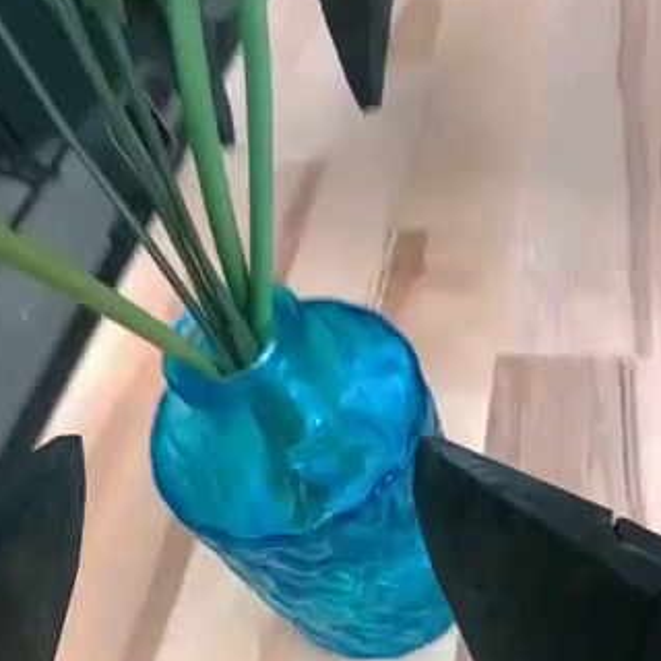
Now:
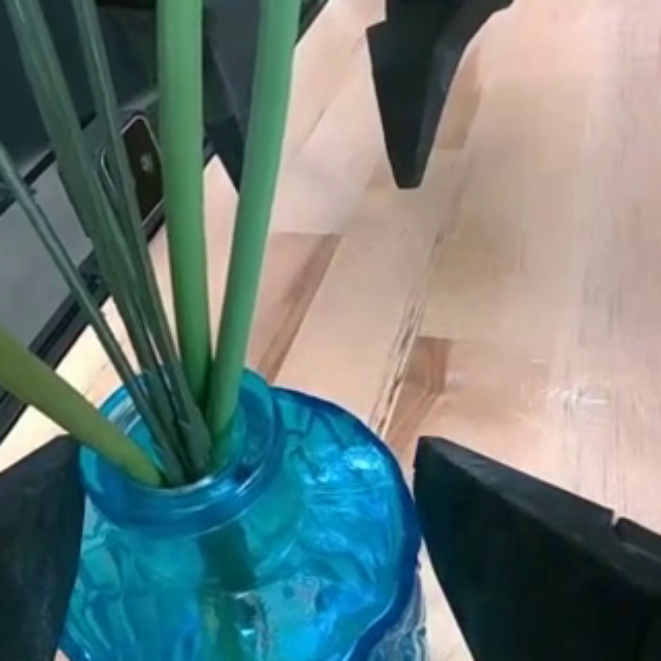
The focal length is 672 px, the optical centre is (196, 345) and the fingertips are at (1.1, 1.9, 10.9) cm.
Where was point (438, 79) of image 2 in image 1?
[379, 8]
